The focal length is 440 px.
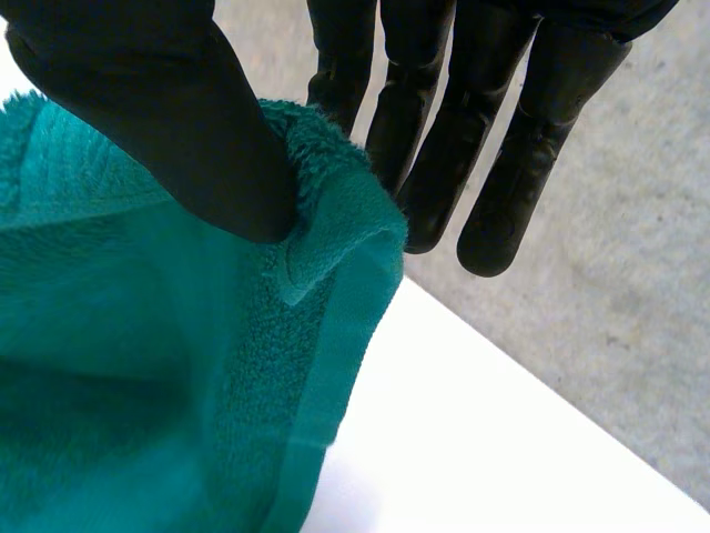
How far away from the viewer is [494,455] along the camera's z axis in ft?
1.368

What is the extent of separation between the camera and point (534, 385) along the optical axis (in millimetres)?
594

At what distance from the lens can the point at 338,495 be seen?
0.980 ft

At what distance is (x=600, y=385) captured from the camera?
22.97 inches

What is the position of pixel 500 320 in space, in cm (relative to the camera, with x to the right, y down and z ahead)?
(21.9, 8.4, 63.7)

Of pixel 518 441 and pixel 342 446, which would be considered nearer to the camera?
pixel 342 446

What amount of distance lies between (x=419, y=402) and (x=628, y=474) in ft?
0.979

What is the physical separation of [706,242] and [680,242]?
2.4 cm

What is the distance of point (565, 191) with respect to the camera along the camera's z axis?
0.569m

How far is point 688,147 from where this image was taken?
498 millimetres

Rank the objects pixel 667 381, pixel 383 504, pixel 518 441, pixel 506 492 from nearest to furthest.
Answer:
1. pixel 383 504
2. pixel 506 492
3. pixel 518 441
4. pixel 667 381

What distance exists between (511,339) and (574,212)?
0.197 meters

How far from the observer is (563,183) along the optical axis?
569 millimetres

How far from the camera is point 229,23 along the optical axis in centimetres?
80.3

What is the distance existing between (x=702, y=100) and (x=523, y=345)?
364 millimetres

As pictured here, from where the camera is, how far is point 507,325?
63.3cm

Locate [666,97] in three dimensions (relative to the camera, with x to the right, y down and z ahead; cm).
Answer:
(36.5, -19.2, 50.1)

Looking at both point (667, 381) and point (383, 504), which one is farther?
point (667, 381)

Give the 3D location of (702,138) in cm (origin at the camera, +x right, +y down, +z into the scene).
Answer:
(39.9, -14.1, 49.1)

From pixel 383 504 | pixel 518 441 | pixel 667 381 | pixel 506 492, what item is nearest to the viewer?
pixel 383 504

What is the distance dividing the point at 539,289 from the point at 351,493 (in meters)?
0.416

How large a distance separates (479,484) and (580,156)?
1.363ft
